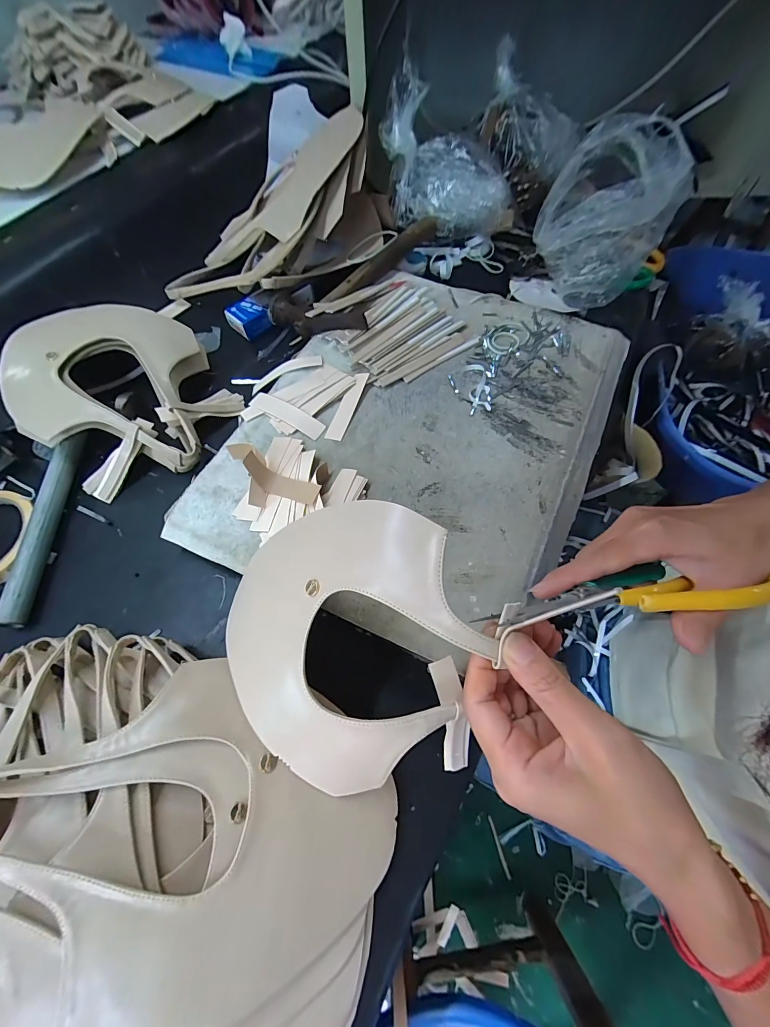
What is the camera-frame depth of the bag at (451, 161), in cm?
45.6
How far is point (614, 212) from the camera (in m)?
0.36
